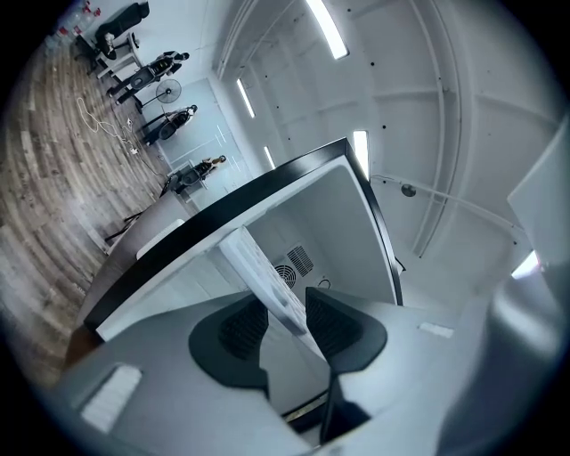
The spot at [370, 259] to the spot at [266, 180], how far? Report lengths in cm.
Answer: 22 centimetres.
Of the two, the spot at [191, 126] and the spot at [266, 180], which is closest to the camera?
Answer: The spot at [266, 180].
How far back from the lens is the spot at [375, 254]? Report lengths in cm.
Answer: 20 centimetres.
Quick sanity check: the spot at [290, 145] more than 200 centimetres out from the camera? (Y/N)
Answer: Y.
